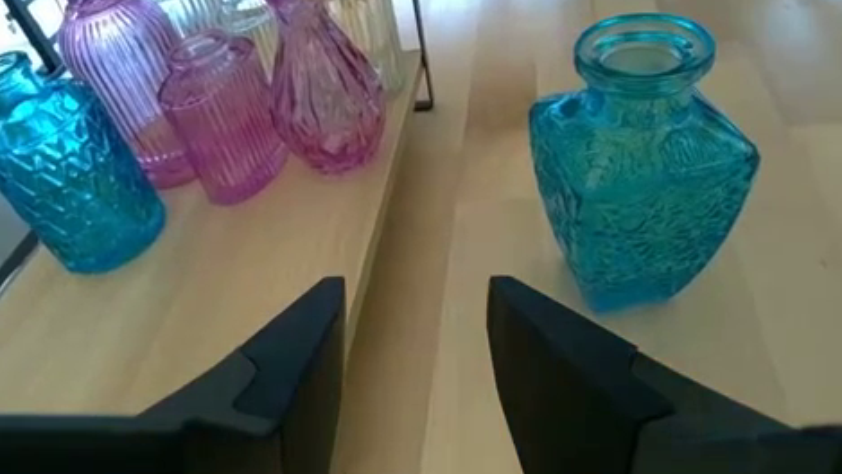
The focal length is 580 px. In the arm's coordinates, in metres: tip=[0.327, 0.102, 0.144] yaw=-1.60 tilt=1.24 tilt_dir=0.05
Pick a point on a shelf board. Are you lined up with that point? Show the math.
Shelf board: at (318, 228)
Going straight down, the gripper lands: below the image
Offset right in the image ≈ -0.055 m
Offset up in the image ≈ 0.144 m
Image right, in the arm's axes = (cos(yaw), sin(yaw)) = (cos(-1.60), sin(-1.60)) = (-0.029, -1.000)
Image up, in the arm's axes = (-sin(yaw), cos(yaw)) = (1.000, -0.029)
Move = offset right · image right + offset up · image up = -0.055 · (-0.029, -1.000) + 0.144 · (1.000, -0.029) = (0.146, 0.051) m
New position = tip + move = (0.327, 0.102) + (0.146, 0.051) = (0.473, 0.153) m
Distance to move = √(0.146² + 0.051²) = 0.155 m
Lined up (within 0.02 m)? 0.155 ≥ 0.02, so no
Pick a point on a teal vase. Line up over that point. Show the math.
Teal vase: at (51, 164)
Going straight down, the gripper lands: below the image
Offset right in the image ≈ -0.163 m
Offset up in the image ≈ 0.140 m
Image right, in the arm's axes = (cos(yaw), sin(yaw)) = (cos(-1.60), sin(-1.60)) = (-0.029, -1.000)
Image up, in the arm's axes = (-sin(yaw), cos(yaw)) = (1.000, -0.029)
Move = offset right · image right + offset up · image up = -0.163 · (-0.029, -1.000) + 0.140 · (1.000, -0.029) = (0.145, 0.159) m
New position = tip + move = (0.327, 0.102) + (0.145, 0.159) = (0.472, 0.261) m
Distance to move = √(0.145² + 0.159²) = 0.215 m
Already lined up (within 0.02 m)? 0.215 ≥ 0.02, so no
